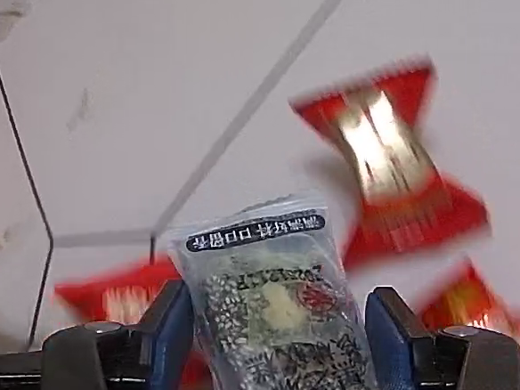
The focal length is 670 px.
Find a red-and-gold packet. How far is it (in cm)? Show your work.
Location: (412, 209)
Edges: (363, 80), (418, 248)
Size in pixels = sqrt((418 - 363)**2 + (248 - 80)**2) = 177 px
True size ~ 5.9 cm
Depth = focal length * true size / size in pixels = 670 * 5.9 / 177 = 22.3 cm
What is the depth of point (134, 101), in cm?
30.2
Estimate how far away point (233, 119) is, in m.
0.28
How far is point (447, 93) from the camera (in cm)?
26.7
